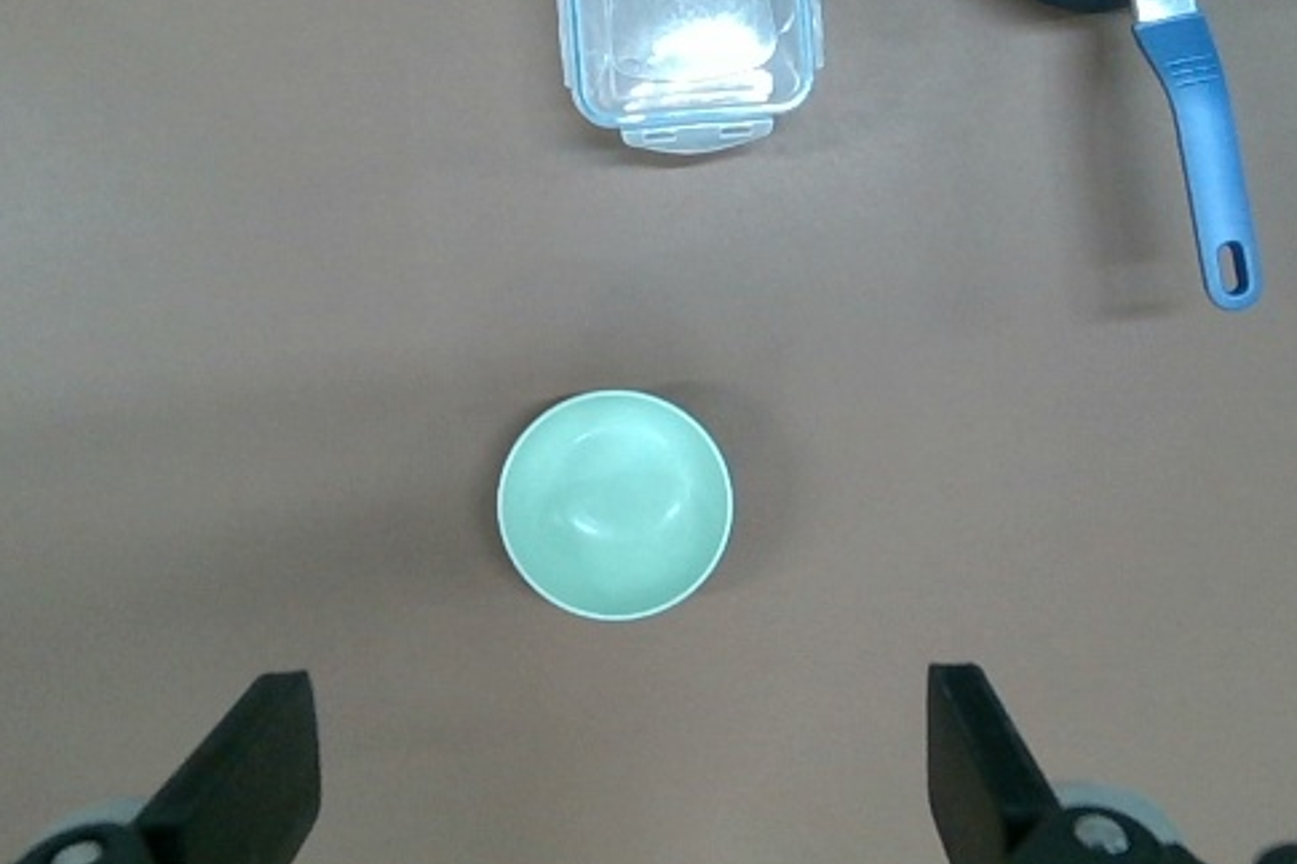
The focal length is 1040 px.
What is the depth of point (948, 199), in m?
0.630
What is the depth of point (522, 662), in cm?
64.5
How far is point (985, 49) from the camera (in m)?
0.624
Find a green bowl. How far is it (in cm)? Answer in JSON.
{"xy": [616, 485], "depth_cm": 63.2}
